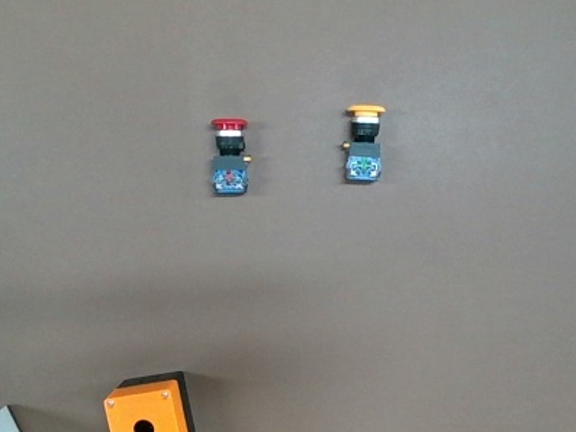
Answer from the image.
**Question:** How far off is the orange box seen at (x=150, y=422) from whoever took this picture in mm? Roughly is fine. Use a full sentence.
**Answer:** From where the picture was taken, the orange box seen at (x=150, y=422) is about 585 millimetres away.

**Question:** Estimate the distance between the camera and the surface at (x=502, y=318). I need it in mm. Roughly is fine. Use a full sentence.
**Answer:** From the lens, the surface at (x=502, y=318) is about 617 millimetres away.

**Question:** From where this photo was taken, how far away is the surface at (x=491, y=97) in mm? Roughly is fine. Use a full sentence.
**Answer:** The camera is separated from the surface at (x=491, y=97) by 604 millimetres.

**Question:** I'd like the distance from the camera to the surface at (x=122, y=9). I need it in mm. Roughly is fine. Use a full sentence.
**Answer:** The surface at (x=122, y=9) lies at roughly 612 millimetres from the camera.

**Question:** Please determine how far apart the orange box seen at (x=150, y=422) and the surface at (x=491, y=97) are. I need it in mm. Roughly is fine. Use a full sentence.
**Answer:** The segment joining the orange box seen at (x=150, y=422) and the surface at (x=491, y=97) has a length of 502 millimetres.

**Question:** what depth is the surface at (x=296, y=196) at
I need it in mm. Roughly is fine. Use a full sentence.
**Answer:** The distance from the camera to the surface at (x=296, y=196) comes out to 617 millimetres.

